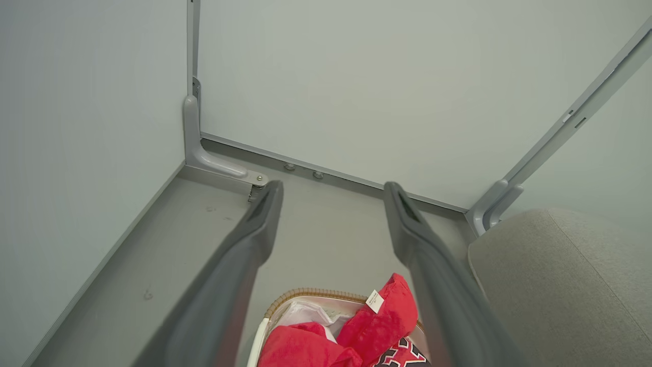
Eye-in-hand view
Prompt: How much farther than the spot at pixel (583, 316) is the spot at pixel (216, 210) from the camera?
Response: ~25.5 cm.

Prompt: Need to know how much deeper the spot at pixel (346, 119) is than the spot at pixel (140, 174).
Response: ~24.2 cm.

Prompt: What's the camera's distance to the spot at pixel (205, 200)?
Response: ~64.9 cm.

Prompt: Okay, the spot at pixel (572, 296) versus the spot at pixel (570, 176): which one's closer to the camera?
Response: The spot at pixel (572, 296).

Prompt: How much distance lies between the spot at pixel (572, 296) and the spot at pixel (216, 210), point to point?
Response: ~76.5 cm.

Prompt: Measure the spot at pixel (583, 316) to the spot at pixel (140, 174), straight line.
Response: ~81.0 cm.

